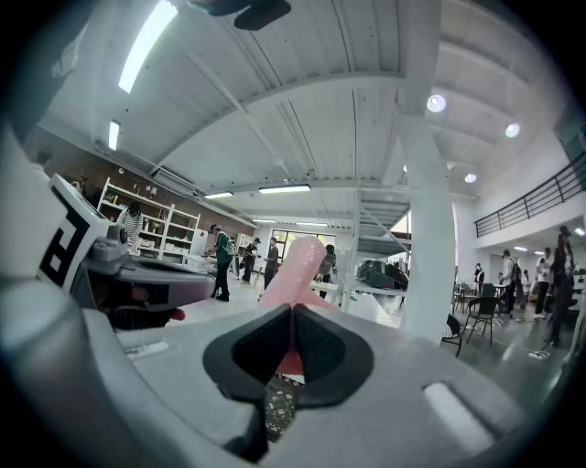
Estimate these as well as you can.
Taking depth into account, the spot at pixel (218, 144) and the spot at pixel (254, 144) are 0.7 m apart.
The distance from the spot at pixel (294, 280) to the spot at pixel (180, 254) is 4.9 m.
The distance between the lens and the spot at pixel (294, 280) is 0.1 m.
